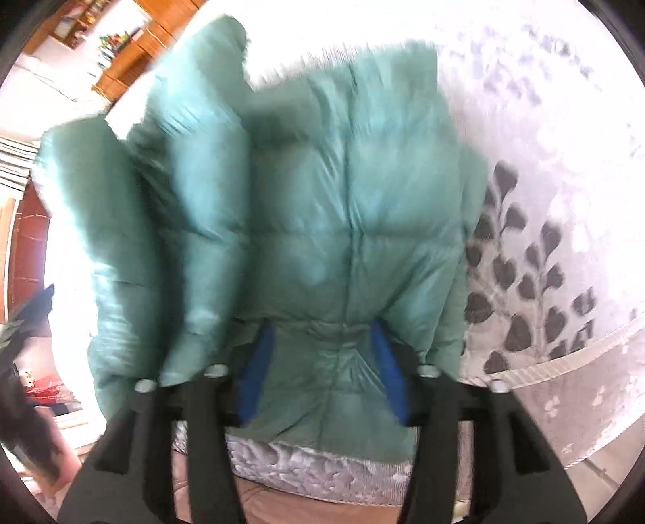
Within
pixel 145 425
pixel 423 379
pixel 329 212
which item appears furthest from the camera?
pixel 329 212

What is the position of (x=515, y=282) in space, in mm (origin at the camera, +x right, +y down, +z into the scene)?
(130, 11, 127)

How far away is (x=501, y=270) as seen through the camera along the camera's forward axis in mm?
131

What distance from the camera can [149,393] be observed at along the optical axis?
2.37 inches

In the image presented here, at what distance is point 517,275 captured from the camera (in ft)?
0.416

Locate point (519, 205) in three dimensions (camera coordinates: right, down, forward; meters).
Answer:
(0.141, -0.043, 0.130)

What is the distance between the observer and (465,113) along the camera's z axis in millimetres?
136

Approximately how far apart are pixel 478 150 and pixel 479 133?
1.4 cm

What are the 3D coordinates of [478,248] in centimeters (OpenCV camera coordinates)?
(10.2, -1.1, 13.7)

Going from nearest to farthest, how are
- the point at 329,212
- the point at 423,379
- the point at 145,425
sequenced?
the point at 145,425
the point at 423,379
the point at 329,212

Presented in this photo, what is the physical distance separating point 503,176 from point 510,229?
0.040 metres

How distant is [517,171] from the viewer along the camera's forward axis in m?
0.131

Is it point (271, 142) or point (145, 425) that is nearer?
point (145, 425)

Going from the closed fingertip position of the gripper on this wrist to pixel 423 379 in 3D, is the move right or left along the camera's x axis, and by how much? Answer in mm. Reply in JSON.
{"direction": "right", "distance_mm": 34}

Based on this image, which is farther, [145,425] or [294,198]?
[294,198]

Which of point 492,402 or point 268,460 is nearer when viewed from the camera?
point 492,402

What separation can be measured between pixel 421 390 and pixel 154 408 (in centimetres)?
8.8

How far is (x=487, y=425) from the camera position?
0.163 feet

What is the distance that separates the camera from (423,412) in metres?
0.059

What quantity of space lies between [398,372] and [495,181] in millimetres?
149

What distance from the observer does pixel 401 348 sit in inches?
3.58

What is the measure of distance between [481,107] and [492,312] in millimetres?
153

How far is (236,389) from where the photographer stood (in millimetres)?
70

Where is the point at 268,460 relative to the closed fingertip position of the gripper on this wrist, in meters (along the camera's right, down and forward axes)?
(-0.041, 0.109, 0.010)

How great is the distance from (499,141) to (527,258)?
3.53 inches

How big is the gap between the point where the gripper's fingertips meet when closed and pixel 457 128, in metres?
0.170

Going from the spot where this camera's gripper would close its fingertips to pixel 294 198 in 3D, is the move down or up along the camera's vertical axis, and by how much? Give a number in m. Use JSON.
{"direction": "up", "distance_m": 0.071}
